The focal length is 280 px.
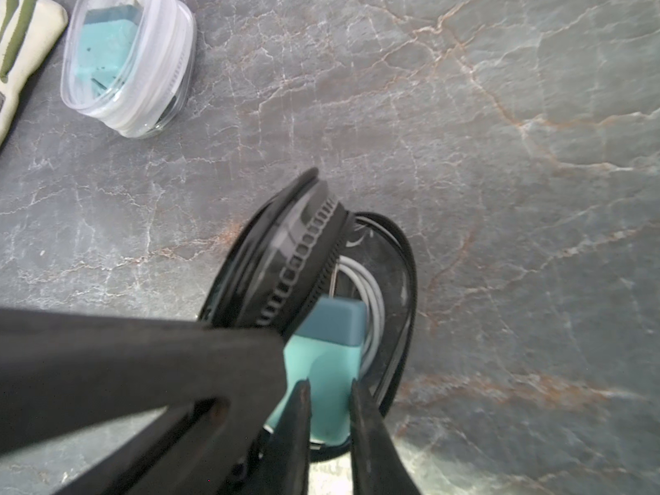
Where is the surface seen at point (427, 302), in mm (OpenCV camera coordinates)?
(43, 23, 124)

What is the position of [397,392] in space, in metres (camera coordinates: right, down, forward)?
(0.029, 0.059, 0.123)

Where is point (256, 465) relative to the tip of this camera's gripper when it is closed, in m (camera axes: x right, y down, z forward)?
(-0.017, -0.002, -0.032)

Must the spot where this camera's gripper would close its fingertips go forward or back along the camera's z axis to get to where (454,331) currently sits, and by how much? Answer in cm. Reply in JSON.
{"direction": "forward", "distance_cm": 2.3}

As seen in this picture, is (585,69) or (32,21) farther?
(32,21)

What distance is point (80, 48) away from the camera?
0.575 feet

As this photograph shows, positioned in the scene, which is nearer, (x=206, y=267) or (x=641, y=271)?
(x=641, y=271)

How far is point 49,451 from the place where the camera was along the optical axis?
0.585 feet

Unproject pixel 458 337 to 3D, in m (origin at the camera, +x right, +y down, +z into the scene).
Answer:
(0.054, 0.035, 0.119)

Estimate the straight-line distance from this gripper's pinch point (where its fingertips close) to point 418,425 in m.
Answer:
0.05

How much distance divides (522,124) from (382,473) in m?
0.14

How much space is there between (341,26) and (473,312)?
0.16 metres

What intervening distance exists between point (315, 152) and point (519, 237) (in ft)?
0.34

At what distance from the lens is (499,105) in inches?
4.99

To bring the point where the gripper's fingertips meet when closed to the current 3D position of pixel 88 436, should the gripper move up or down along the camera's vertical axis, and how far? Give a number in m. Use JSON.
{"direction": "down", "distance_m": 0.059}

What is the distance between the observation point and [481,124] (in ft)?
0.42

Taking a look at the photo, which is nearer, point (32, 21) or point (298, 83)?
point (298, 83)

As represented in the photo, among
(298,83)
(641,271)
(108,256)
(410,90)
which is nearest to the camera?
(641,271)

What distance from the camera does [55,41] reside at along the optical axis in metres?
0.25

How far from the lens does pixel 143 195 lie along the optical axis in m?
0.19

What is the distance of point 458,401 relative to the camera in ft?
0.38

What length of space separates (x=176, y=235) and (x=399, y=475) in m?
0.17

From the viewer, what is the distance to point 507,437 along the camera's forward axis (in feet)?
0.36

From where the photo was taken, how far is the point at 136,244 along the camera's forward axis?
182 millimetres

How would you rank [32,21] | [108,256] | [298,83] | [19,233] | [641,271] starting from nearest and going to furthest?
[641,271] → [298,83] → [108,256] → [19,233] → [32,21]

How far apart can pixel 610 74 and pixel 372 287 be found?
13.0cm

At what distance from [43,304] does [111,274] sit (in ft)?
0.22
